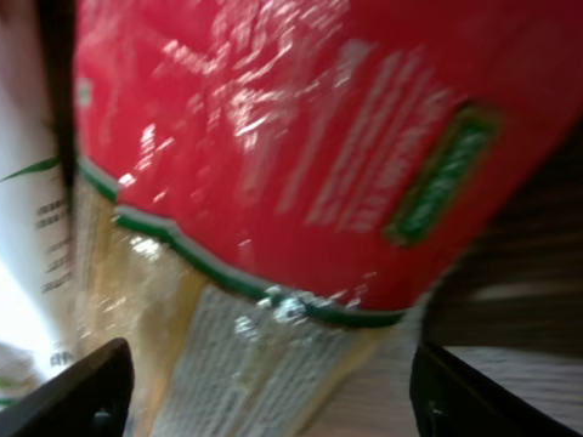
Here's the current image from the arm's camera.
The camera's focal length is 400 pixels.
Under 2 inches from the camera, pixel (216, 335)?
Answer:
no
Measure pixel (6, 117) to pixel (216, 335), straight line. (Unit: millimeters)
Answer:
72 millimeters
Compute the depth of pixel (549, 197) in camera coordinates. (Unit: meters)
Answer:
0.08 meters
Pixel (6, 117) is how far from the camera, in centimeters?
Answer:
9 centimeters
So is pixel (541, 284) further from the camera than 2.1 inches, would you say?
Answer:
yes
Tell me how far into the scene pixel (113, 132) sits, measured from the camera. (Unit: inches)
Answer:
3 inches
